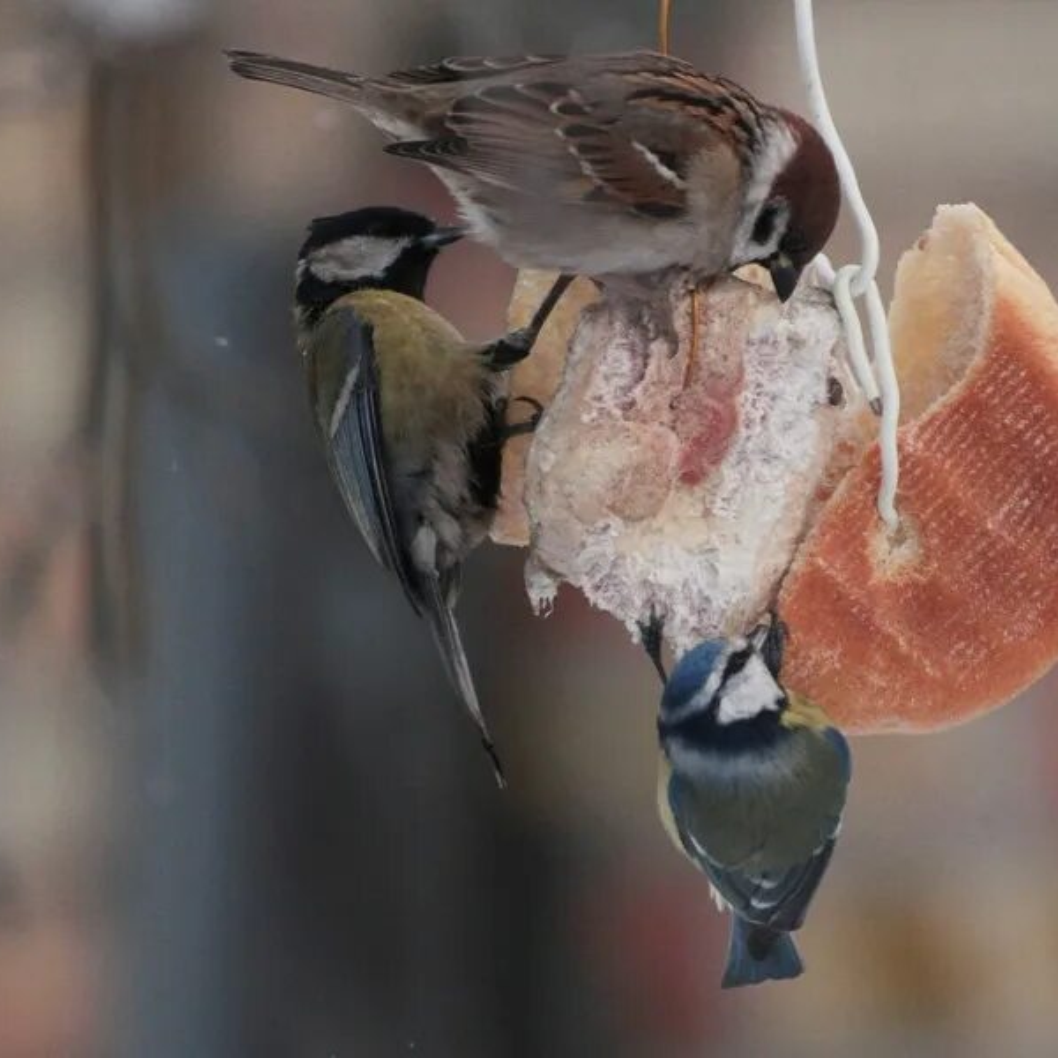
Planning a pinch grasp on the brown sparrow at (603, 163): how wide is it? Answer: Just about 1.8 inches.
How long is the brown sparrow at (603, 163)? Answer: Roughly 5.2 inches.
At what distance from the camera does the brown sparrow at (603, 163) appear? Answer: Somewhere near 19.3 inches.
